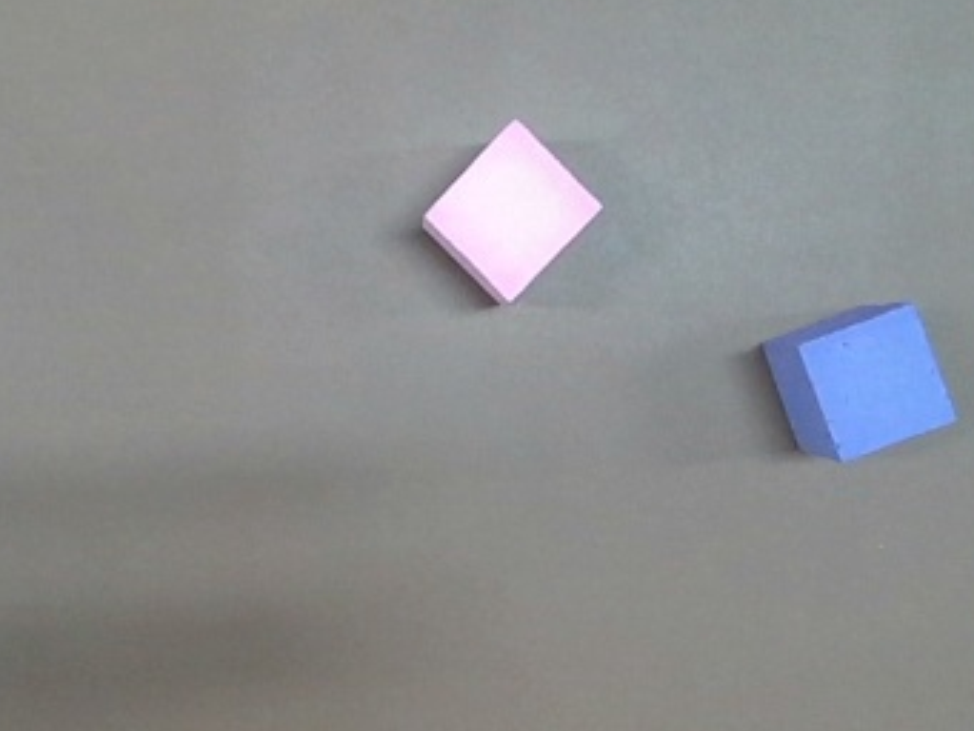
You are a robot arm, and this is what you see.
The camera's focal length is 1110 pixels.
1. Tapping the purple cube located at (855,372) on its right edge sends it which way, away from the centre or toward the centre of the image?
toward the centre
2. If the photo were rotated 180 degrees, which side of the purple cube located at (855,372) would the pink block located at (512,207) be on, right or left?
right
